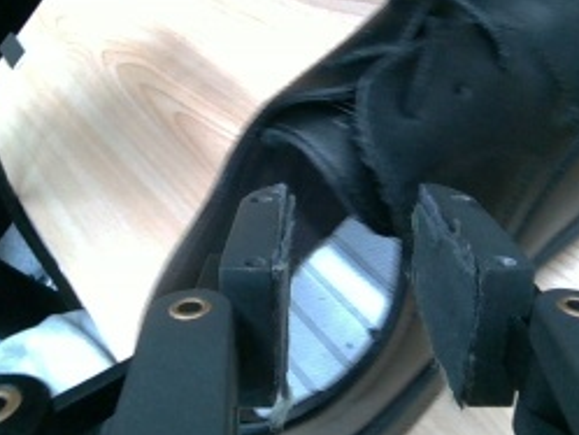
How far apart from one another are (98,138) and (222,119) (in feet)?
0.365

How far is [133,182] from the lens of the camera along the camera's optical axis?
0.328 meters

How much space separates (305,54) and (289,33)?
22mm

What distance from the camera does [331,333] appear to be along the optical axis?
0.220 m

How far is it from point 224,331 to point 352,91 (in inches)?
2.90

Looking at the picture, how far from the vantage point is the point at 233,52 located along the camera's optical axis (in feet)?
1.037

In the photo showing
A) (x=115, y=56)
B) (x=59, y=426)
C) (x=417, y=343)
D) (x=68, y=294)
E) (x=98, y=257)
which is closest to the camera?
(x=59, y=426)

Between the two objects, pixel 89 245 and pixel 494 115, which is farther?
pixel 89 245

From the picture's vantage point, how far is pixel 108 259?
31.8 centimetres

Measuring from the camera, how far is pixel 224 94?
0.308m

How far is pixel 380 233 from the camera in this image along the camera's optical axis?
0.397 feet

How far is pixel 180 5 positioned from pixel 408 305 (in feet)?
1.021

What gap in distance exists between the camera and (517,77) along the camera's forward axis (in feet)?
0.465

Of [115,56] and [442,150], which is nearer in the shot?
[442,150]

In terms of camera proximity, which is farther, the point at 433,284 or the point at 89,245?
the point at 89,245

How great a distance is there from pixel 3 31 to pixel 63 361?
0.357m

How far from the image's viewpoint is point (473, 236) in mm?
80

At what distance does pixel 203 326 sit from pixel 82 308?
0.992 ft

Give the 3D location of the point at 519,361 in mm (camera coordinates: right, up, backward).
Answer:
(34, -21, -73)

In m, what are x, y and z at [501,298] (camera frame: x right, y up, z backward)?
(0.031, -0.012, -0.073)

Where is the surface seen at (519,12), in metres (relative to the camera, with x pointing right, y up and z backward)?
(0.070, 0.062, -0.147)

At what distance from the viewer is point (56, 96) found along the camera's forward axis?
1.343 feet

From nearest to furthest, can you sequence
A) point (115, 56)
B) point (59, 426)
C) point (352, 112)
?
point (59, 426)
point (352, 112)
point (115, 56)
